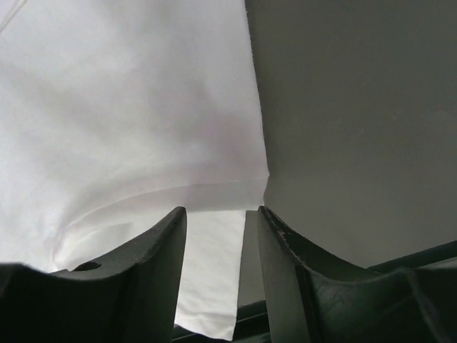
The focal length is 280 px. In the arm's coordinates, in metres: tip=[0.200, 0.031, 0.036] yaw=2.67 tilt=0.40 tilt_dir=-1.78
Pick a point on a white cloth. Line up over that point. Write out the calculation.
White cloth: at (131, 121)
Going straight down, the gripper lands at: (226, 187)
Gap right in the picture: about -0.054 m
Gap up in the picture: about 0.041 m
Picture right, in the arm's axes = (cos(yaw), sin(yaw)) = (cos(2.67), sin(2.67)) = (-0.891, 0.454)
Picture up, in the arm's axes = (-sin(yaw), cos(yaw)) = (-0.454, -0.891)
Move = gap right * picture right + gap up * picture up = -0.054 * (-0.891, 0.454) + 0.041 * (-0.454, -0.891) = (0.029, -0.061) m
Goal = tip + move = (0.200, 0.031) + (0.029, -0.061) = (0.229, -0.030) m
Length of the move = sqrt(0.029^2 + (-0.061)^2) = 0.068 m
Lined up before the move (within 0.02 m)? 0.068 >= 0.02, so no
